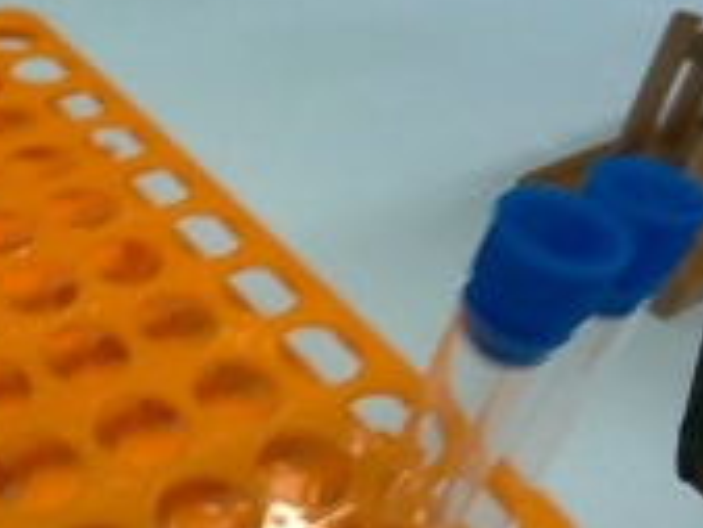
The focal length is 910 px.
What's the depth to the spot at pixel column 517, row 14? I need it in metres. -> 0.493 metres
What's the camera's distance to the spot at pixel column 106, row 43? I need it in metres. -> 0.382 metres
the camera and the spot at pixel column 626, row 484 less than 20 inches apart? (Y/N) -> Y
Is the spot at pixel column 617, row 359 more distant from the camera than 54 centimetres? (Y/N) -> N
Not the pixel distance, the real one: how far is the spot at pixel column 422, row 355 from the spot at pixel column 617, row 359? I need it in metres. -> 0.062 metres
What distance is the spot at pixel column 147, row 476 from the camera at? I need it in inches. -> 6.4 inches
